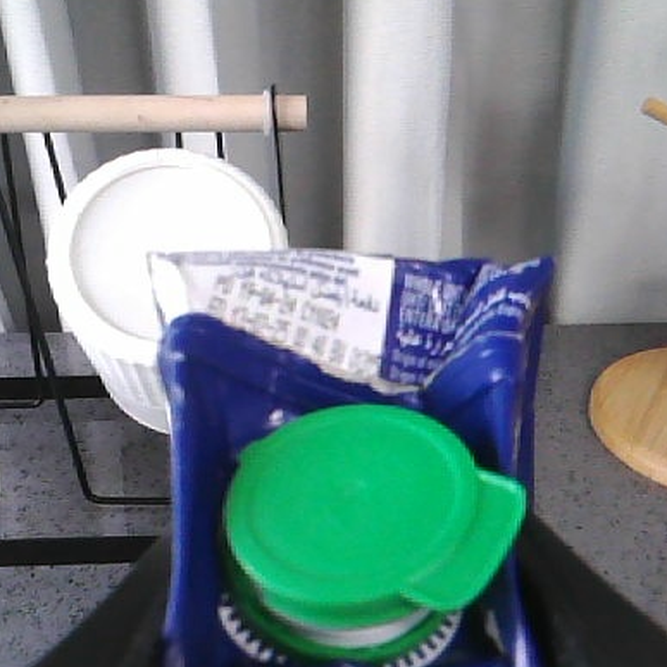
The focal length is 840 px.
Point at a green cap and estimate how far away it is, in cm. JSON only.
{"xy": [366, 519], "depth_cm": 9.0}
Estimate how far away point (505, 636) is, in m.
0.091
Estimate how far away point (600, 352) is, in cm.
51.3
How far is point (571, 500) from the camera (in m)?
0.398
